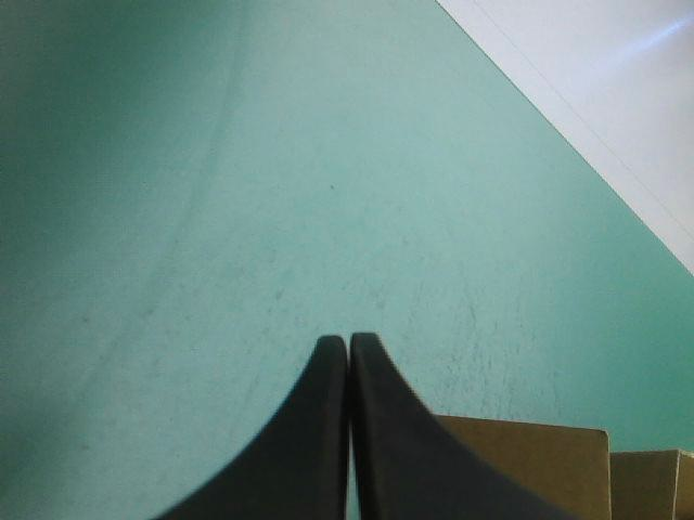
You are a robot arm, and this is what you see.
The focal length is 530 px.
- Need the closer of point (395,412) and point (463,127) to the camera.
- point (395,412)
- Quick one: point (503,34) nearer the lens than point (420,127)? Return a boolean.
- false
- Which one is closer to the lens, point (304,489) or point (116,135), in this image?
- point (304,489)
